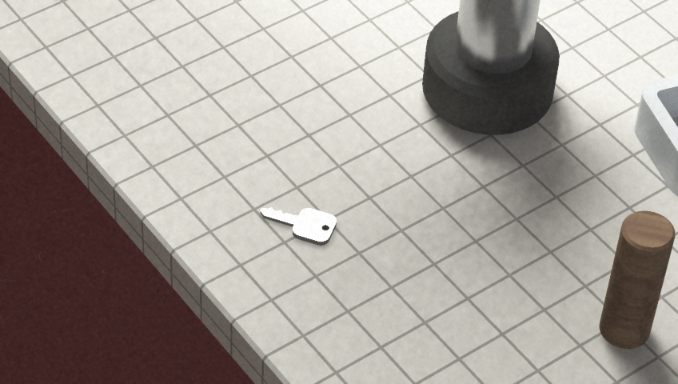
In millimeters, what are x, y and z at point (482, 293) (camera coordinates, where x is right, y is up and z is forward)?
(72, -51, 1000)

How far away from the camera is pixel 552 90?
107.6 cm

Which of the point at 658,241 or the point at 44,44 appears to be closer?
the point at 658,241

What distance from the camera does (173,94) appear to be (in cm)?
108.5

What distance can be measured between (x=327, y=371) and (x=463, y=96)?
0.180 metres

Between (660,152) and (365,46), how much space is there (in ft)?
0.585

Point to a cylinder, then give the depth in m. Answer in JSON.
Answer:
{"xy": [636, 278], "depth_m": 0.939}

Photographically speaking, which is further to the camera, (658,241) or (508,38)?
(508,38)

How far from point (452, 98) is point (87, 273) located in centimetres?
114.7

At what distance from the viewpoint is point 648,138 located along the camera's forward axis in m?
1.064

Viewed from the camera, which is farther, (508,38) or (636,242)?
(508,38)

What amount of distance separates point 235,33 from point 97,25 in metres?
0.078

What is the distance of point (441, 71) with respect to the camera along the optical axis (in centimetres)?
105.9

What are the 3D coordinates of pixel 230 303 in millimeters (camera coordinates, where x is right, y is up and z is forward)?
(-54, -55, 988)

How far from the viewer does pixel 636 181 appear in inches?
41.60

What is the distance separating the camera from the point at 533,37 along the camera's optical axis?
1.054m

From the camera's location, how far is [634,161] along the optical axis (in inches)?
41.98

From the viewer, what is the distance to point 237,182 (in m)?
1.043
